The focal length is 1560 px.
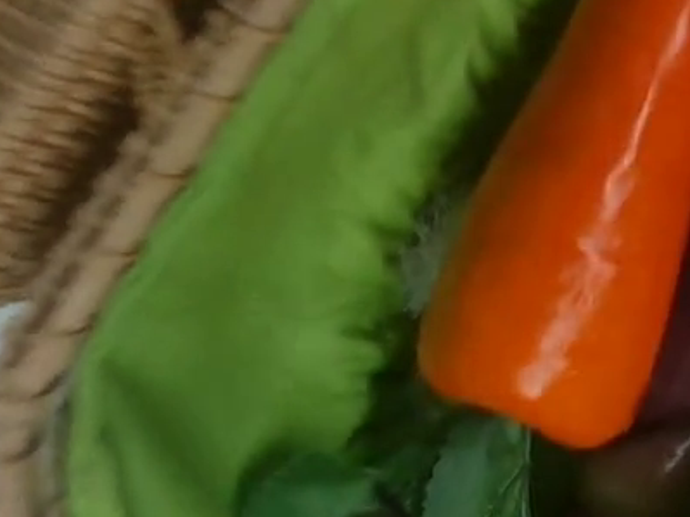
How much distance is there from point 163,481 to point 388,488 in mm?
56

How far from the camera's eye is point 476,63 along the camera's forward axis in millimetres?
287

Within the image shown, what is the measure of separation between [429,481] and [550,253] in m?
0.055

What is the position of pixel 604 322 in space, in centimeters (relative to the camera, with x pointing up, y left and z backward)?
(-1.1, -4.5, -27.6)

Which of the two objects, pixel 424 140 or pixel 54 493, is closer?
pixel 54 493

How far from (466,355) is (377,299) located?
31mm

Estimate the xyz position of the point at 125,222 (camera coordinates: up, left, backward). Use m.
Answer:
(0.005, 0.032, -0.229)

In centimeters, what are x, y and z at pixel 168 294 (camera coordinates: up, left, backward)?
(-0.6, 2.8, -24.6)

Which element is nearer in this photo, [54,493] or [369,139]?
[54,493]

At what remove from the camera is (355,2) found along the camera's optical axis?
8.69 inches

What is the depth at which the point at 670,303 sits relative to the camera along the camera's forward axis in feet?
0.935

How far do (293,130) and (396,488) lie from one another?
0.294 ft

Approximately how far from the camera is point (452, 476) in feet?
0.973

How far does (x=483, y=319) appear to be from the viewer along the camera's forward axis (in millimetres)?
278

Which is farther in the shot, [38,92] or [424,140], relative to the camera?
[424,140]

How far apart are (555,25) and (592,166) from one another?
0.035 metres

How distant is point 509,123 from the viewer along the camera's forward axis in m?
0.305

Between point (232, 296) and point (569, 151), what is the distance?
0.064 meters

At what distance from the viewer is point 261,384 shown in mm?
289

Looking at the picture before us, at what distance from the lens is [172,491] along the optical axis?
0.263 meters

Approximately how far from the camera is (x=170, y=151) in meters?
0.226
